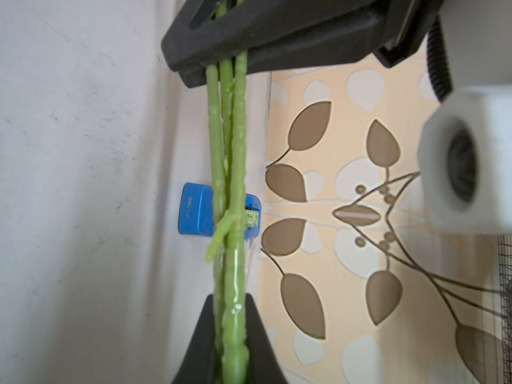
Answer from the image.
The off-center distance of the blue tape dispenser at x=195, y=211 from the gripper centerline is 3.4 cm to the left.
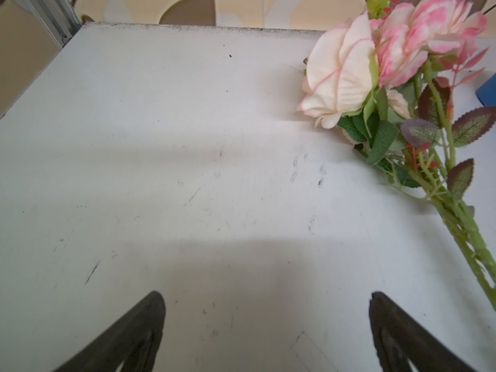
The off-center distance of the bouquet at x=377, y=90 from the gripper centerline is 8.8 cm to the right.
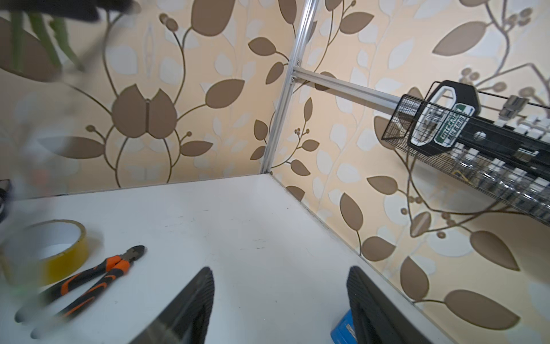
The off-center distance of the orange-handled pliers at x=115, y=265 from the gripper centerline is 30.2 cm to the left.
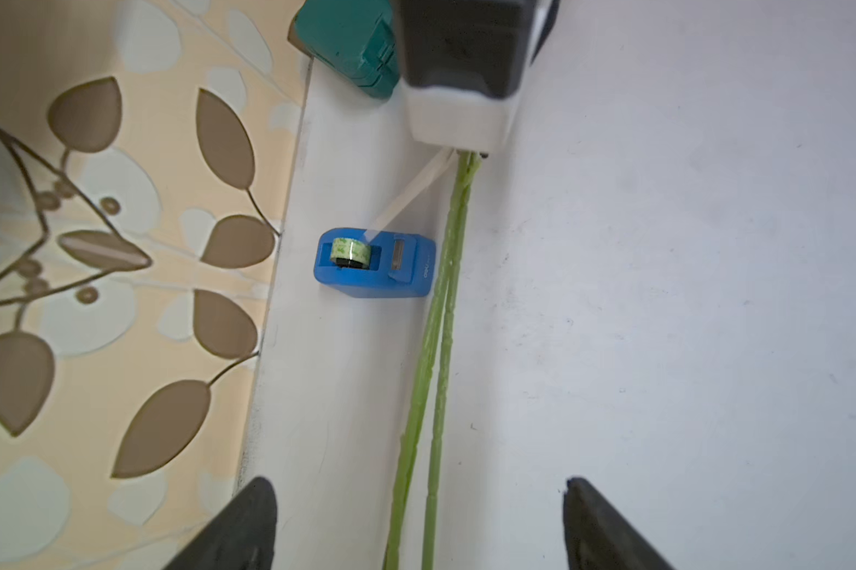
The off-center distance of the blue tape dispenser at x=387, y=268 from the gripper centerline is 3.0 cm to the left.
